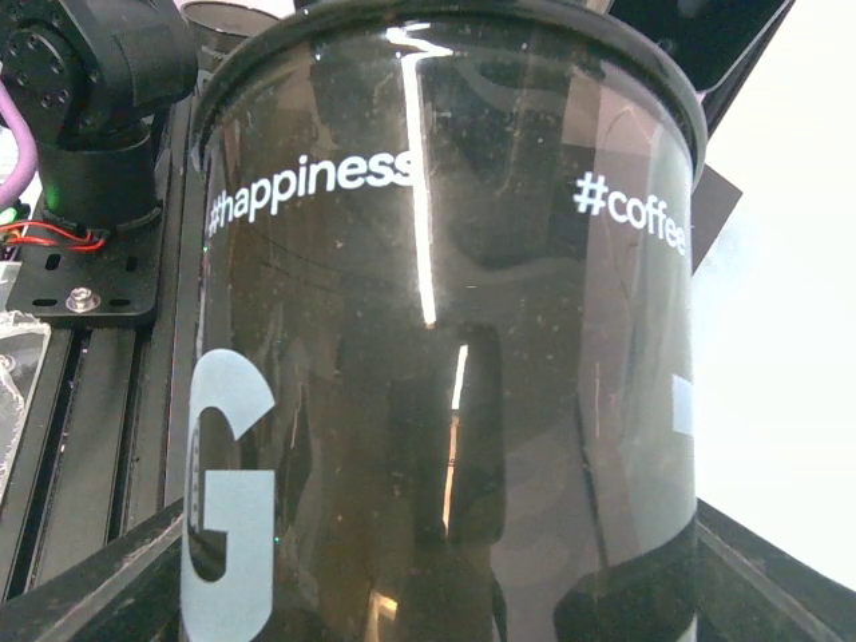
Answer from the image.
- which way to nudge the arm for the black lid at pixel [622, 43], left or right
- Right
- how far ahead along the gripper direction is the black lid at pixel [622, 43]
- 8 millimeters
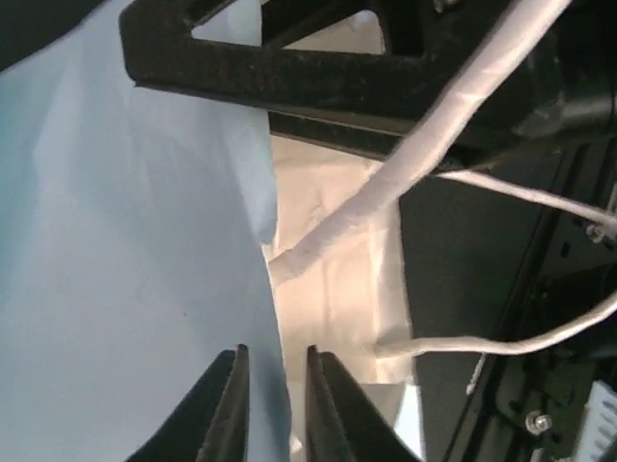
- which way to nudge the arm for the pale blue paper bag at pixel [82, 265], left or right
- Left
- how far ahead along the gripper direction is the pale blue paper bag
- 159 millimeters
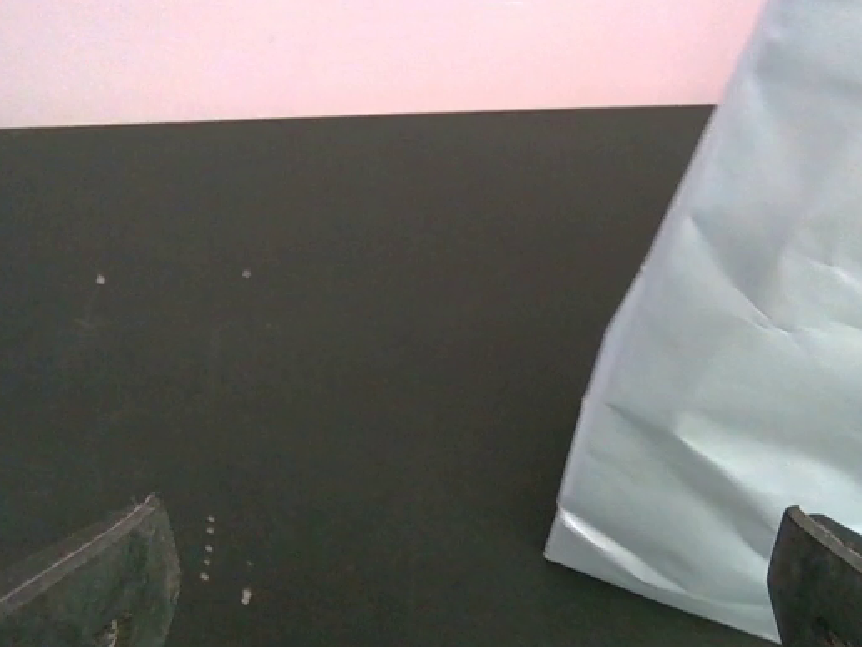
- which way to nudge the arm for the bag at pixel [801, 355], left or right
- Right
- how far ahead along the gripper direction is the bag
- 48 millimeters
